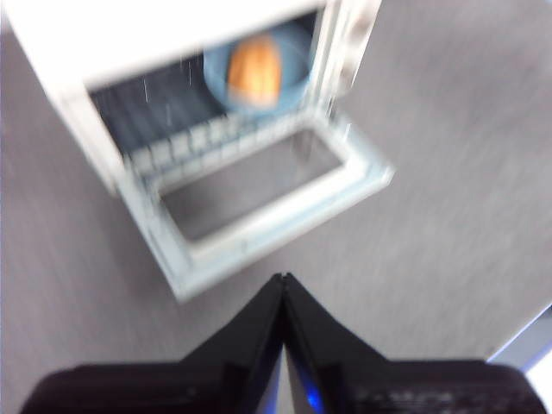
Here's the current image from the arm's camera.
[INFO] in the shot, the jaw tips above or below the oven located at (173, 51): below
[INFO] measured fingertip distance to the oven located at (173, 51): 11in
